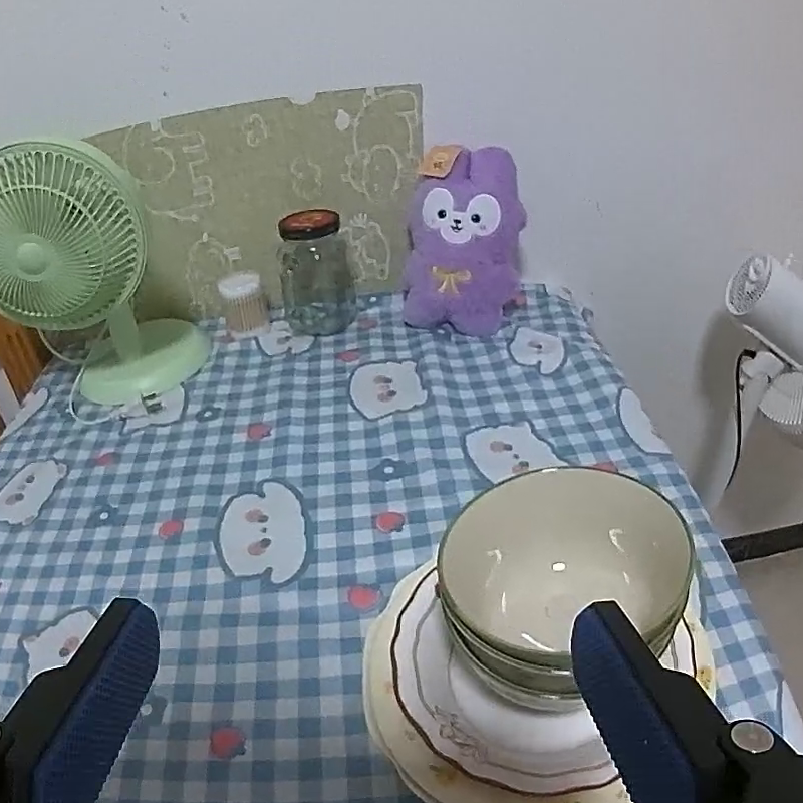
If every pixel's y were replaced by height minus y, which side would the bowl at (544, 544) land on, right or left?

right

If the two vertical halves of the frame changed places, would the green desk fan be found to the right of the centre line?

yes

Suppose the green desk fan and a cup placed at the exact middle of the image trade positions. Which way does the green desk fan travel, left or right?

right

